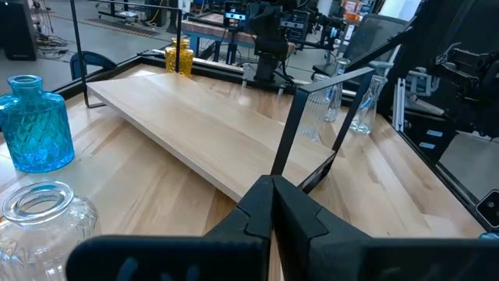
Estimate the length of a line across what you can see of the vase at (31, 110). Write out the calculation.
Real size ≈ 11.4 cm
Opposite edges: (25, 75), (43, 171)
Size in the image = sqrt((43 - 25)^2 + (171 - 75)^2) = 98 px
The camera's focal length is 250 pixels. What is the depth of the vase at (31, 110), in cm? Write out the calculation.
Distance from the camera = focal length * real size / size in the image = 250 * 11.4 / 98 = 29.1 cm
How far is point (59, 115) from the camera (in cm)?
30.3
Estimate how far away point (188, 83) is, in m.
0.539
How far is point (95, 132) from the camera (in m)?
0.403
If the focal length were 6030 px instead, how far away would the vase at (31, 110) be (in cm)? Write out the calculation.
Distance from the camera = focal length * real size / size in the image = 6030 * 11.4 / 98 = 701.4 cm
